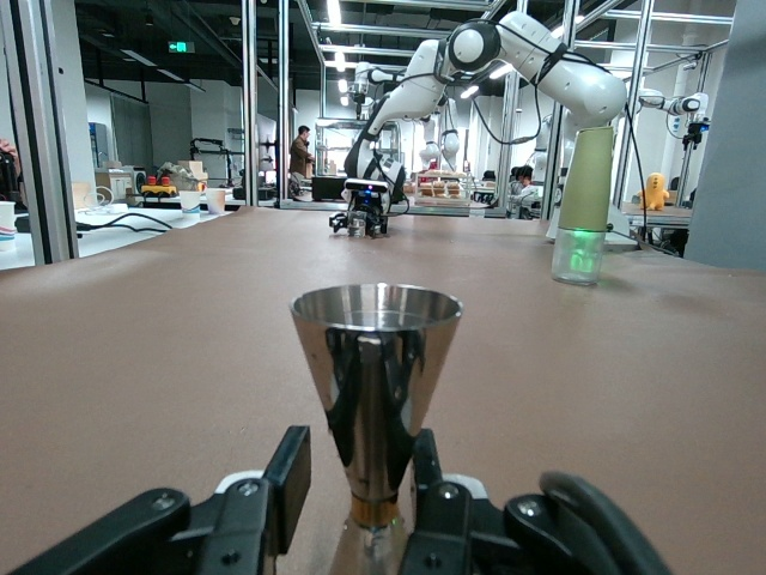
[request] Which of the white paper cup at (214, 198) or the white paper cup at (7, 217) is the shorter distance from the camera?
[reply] white paper cup at (7, 217)
